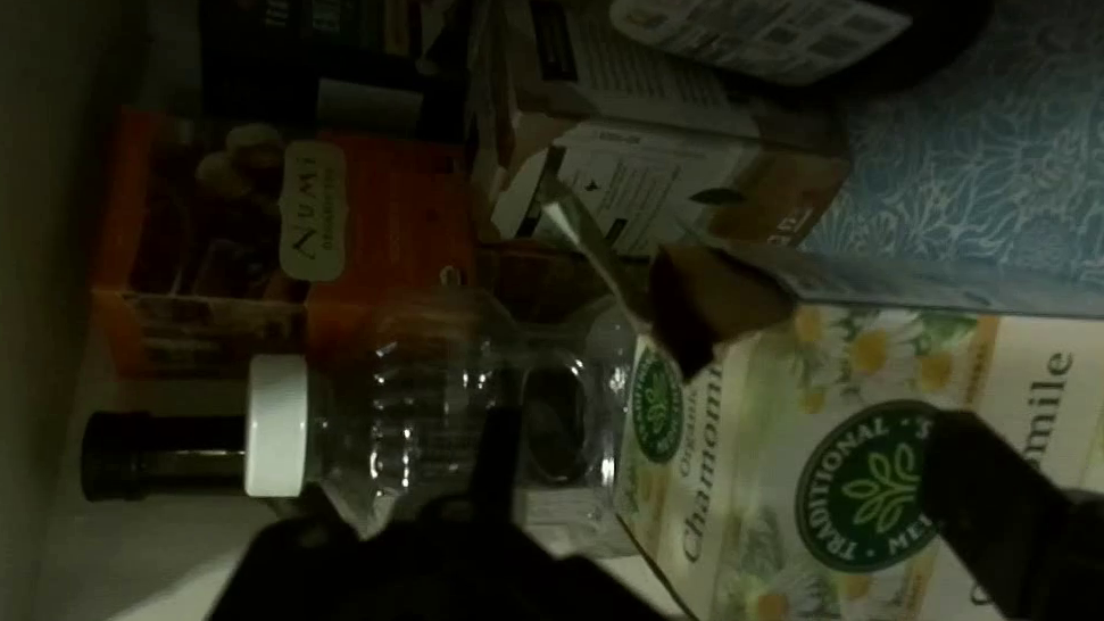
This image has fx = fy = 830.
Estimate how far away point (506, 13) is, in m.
0.296
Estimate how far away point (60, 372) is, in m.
0.307
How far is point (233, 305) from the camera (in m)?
0.290
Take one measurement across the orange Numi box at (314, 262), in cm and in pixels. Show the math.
Actual span ≈ 12.7 cm
Edge pixels: (100, 240), (470, 279)
Apparent span = √((470 − 100)² + (279 − 240)²) = 372 px
